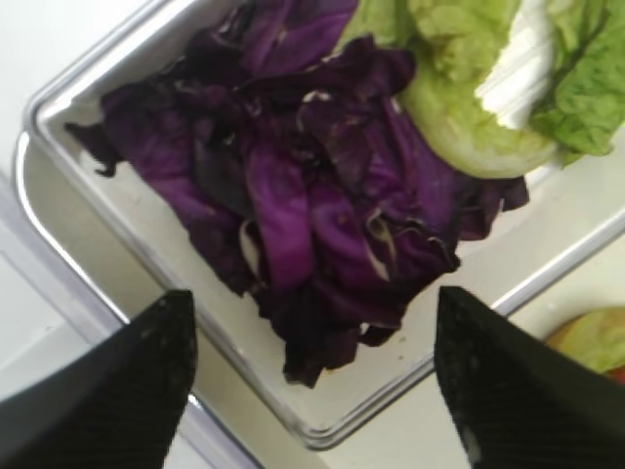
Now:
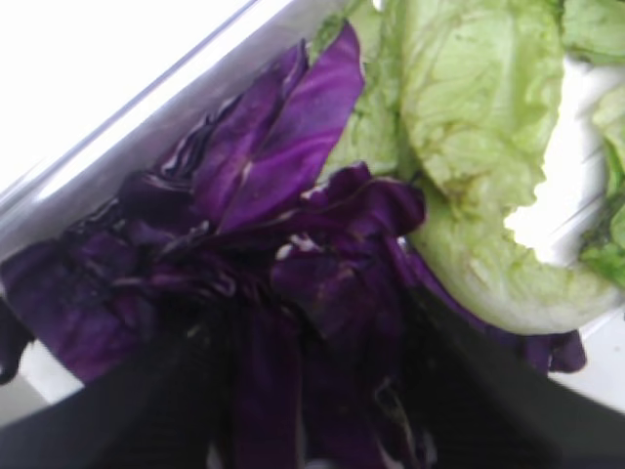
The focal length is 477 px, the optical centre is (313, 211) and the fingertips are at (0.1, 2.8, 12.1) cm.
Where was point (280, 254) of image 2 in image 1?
[306, 99]
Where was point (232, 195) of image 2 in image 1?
[270, 56]
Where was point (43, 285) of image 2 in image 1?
[129, 118]
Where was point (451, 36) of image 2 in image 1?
out of view
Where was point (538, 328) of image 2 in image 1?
[494, 172]
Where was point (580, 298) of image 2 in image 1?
[528, 150]
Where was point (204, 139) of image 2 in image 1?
[252, 7]
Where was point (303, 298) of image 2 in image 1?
[321, 132]
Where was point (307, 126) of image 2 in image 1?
[328, 4]
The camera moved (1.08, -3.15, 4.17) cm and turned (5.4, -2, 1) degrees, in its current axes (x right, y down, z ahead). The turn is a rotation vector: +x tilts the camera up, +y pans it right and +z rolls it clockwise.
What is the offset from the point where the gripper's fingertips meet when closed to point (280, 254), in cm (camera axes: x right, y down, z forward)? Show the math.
Match in image 1: (306, 99)
Lens distortion: small
With the camera's turn undone = (306, 99) rotated by (-5.4, 2, -1) degrees = (321, 146)
Disparity in y = 146 − 254 = -108 px
Pixels from centre = 146 − 211 = -65 px
Depth = (focal length × move down − pixels from centre × move ahead) ÷ disparity = (477 × (-3.15) − (-65) × 4.17) ÷ (-108) = (-1502.55 − (-271.05)) ÷ (-108) = -1231.5 ÷ (-108) = 11.4 cm
Right of the camera = (x − centre x) × depth ÷ focal length = (280 − 313) × 11.4 ÷ 477 = -0.8 cm
Down from the camera = (y − centre y) × depth ÷ focal length = (254 − 211) × 11.4 ÷ 477 = 1.0 cm
Offset = (right, down, depth) − fingertips = (-0.8, 1.0, 11.4) − (0.1, 2.8, 12.1) = (-0.9, -1.8, -0.7) cm
Between the fingers? no
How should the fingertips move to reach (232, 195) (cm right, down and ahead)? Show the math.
Match in image 1: (270, 56)
Lens distortion: small
With the camera's turn undone = (270, 56) rotated by (-5.4, 2, -1) degrees = (285, 105)
Disparity in y = 105 − 195 = -90 px
Pixels from centre = 105 − 211 = -106 px
Depth = (focal length × move down − pixels from centre × move ahead) ÷ disparity = (477 × (-3.15) − (-106) × 4.17) ÷ (-90) = (-1502.55 − (-442.02)) ÷ (-90) = -1060.53 ÷ (-90) = 11.8 cm
Right of the camera = (x − centre x) × depth ÷ focal length = (232 − 313) × 11.8 ÷ 477 = -2.0 cm
Down from the camera = (y − centre y) × depth ÷ focal length = (195 − 211) × 11.8 ÷ 477 = -0.4 cm
Offset = (right, down, depth) − fingertips = (-2.0, -0.4, 11.8) − (0.1, 2.8, 12.1) = (-2.1, -3.2, -0.3) cm
Between the fingers? no
